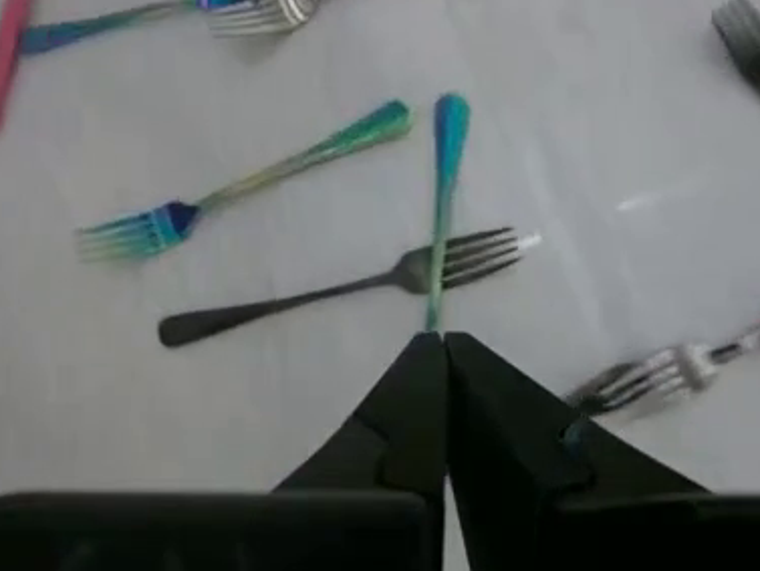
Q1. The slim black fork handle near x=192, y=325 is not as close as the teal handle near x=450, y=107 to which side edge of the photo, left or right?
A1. right

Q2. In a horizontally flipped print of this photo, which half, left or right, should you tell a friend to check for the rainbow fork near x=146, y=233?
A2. right

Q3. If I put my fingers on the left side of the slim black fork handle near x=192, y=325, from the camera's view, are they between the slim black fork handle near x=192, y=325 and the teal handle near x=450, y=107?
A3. no

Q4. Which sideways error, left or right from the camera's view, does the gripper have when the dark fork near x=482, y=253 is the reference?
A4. left

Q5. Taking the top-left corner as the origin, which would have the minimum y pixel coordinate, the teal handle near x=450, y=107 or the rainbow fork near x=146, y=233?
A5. the teal handle

